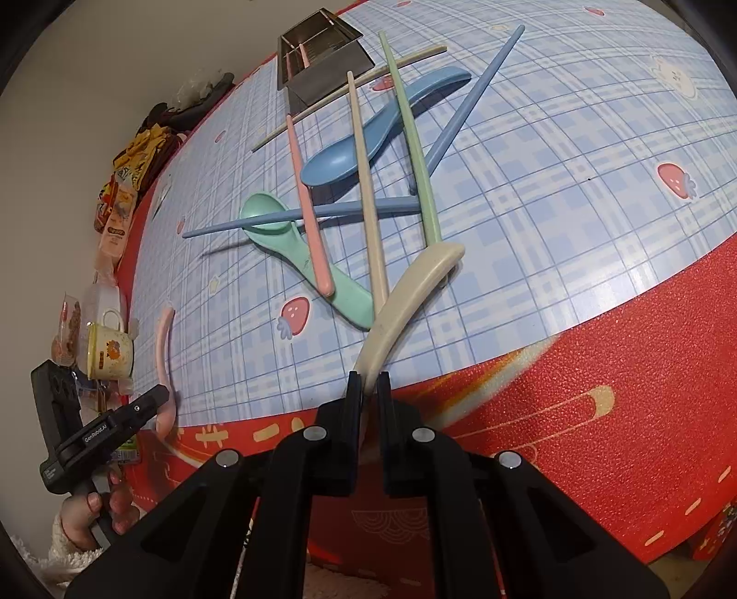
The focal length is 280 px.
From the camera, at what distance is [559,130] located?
0.369 feet

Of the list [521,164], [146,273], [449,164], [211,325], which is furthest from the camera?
[146,273]

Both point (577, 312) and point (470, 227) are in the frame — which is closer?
point (577, 312)

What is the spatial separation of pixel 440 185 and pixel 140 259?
1.901ft

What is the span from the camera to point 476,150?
138 millimetres

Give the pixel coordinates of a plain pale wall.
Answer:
(91,83)

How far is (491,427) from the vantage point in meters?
0.108

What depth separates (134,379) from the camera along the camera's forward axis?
0.342 m

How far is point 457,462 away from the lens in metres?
0.063

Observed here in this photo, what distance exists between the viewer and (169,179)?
0.458 meters

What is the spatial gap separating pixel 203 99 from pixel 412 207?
1128mm

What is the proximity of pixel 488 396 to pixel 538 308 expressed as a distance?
4.5cm

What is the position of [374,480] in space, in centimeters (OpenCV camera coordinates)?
(0.4, 9.1, 12.9)

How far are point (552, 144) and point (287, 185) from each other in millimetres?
197

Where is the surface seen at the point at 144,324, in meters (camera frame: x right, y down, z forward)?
(-0.346, 0.028, 0.342)

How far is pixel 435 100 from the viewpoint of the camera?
0.160 meters

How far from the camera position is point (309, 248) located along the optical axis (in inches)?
5.81
